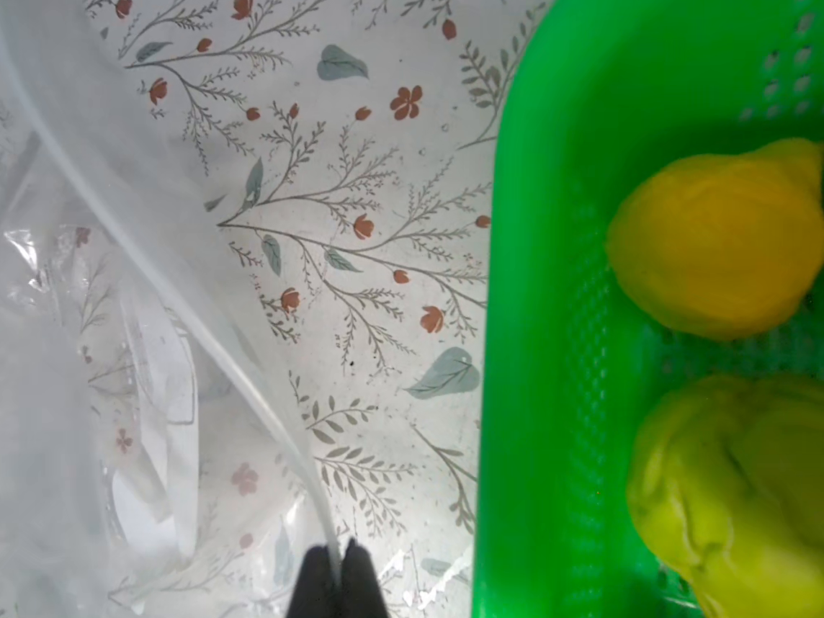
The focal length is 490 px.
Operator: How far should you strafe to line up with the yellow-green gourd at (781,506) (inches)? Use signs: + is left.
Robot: -4.1
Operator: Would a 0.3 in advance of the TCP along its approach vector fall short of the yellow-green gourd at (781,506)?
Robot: Yes.
